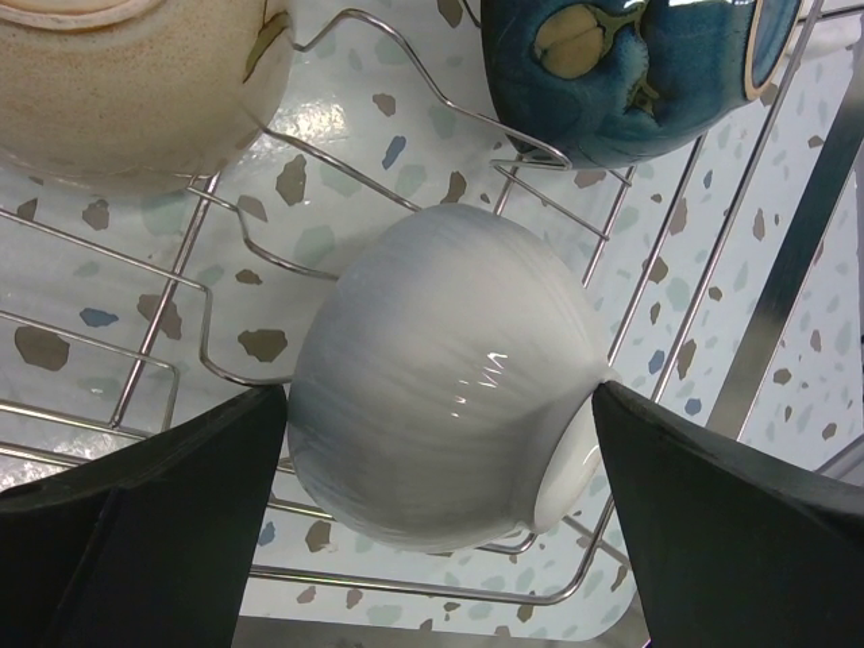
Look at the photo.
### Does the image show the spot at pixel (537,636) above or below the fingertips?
Below

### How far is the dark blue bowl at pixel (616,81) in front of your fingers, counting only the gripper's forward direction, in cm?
About 7.1 centimetres

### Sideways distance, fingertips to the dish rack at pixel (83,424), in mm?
136 millimetres to the left

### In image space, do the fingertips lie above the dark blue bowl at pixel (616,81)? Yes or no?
No

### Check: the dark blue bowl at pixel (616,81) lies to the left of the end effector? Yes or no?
No

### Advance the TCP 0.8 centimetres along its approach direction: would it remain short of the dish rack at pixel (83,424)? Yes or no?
Yes

